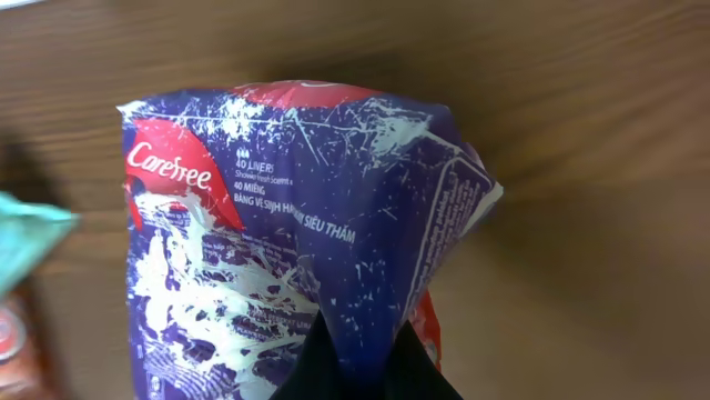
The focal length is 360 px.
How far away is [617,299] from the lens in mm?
234

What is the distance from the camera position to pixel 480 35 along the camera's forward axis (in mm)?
255

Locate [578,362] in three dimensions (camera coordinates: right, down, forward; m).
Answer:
(0.145, 0.105, 0.227)

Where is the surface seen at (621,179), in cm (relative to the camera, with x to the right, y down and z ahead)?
(18.5, -1.3, 24.5)

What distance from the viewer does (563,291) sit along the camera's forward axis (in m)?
0.233

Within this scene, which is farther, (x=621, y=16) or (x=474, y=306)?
(x=621, y=16)

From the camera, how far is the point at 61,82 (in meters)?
0.237

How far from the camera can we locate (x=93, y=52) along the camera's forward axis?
0.789ft

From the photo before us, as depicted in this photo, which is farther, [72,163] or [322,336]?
[72,163]

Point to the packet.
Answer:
[277, 212]

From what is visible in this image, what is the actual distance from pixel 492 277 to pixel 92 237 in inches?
10.04

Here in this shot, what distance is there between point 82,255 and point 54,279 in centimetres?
2.1

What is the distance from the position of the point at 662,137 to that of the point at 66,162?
15.91 inches

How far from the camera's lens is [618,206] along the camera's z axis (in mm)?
242

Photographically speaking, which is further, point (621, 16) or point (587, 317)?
point (621, 16)

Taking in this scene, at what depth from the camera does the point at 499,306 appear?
22.9 centimetres

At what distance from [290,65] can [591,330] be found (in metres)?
0.265

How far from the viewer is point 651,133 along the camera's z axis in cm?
25.0
